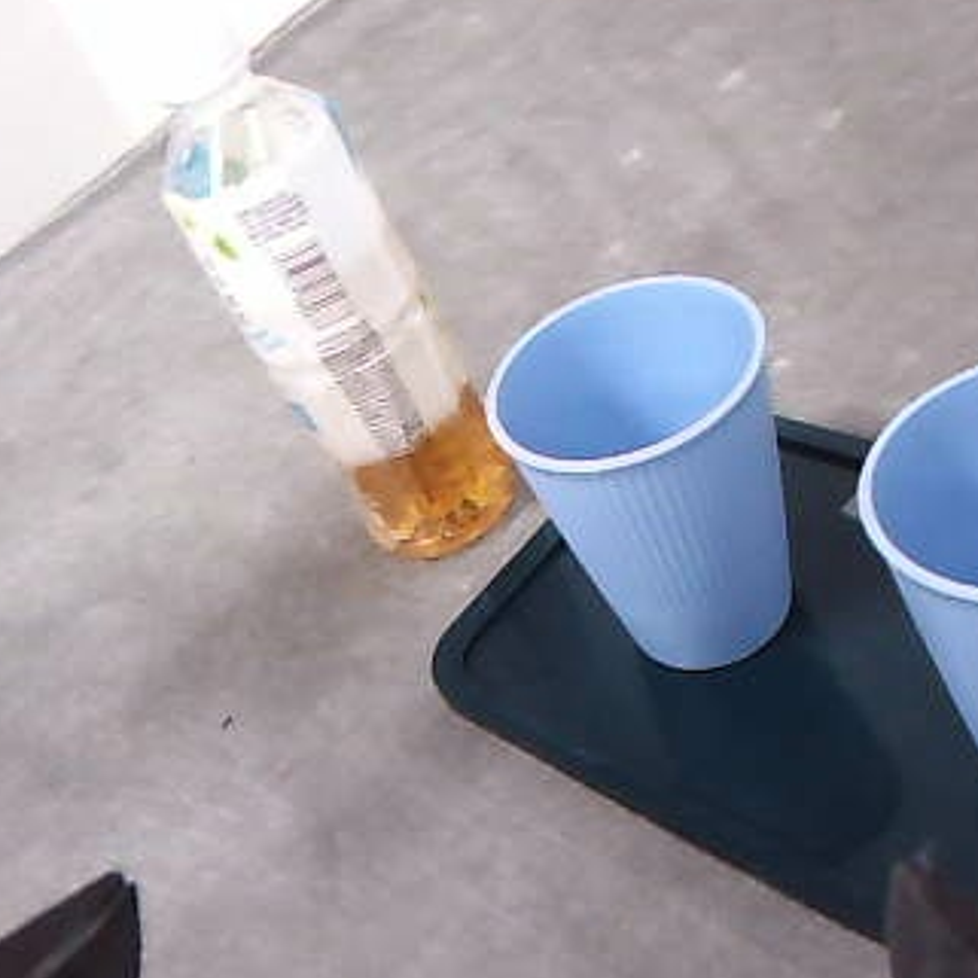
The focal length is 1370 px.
Question: Say the move that gets the fingers lined up with the bottle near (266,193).
Options: 0.07 m to the right and 0.03 m up | 0.07 m to the left and 0.03 m down | 0.07 m to the right and 0.03 m down | 0.07 m to the left and 0.03 m up
Answer: 0.07 m to the left and 0.03 m up

Question: how far is the tray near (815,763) off the gripper centerline, left or right?
Options: 0.09 m to the right | 0.09 m to the left
Answer: 0.09 m to the right

Question: Along the line the hand is pointing, how far ahead of the fingertips does the tray lie?
Options: 0.25 m | 0.42 m
Answer: 0.25 m

Question: How far does the TCP still need to travel forward to reach the level of the bottle?
Options: 0.11 m | 0.32 m | 0.19 m
Answer: 0.32 m

